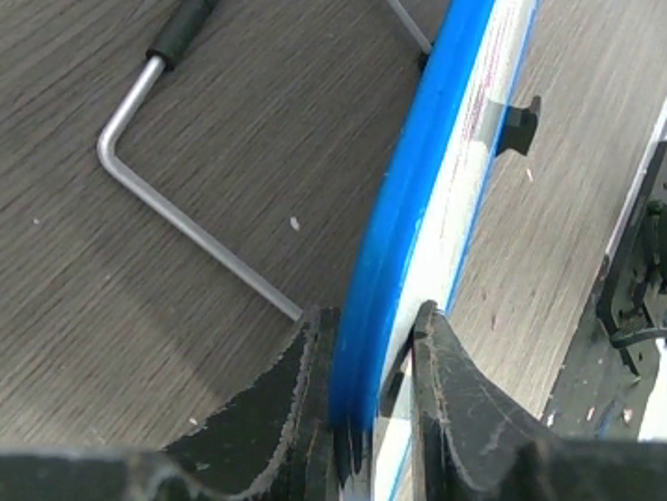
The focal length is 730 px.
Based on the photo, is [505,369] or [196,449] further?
[505,369]

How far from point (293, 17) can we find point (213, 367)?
0.136 metres

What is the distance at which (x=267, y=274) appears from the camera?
26.1cm

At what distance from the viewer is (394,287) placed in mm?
103

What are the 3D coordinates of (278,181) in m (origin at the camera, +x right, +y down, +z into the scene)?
(-0.020, -0.025, 0.269)

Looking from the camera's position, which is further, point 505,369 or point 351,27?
point 505,369

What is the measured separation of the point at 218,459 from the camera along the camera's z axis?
0.076m

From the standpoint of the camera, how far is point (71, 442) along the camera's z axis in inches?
8.10

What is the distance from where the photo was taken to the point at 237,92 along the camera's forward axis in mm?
258

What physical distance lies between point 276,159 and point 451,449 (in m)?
0.205

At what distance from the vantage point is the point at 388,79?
1.053ft

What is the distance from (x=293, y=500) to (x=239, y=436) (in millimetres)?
20

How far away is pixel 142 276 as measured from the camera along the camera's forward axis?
8.89 inches

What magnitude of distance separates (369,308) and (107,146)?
14.1cm

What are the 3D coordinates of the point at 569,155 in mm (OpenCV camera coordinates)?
(148, -60, 449)

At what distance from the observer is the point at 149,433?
0.223m

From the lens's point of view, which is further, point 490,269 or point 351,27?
point 490,269
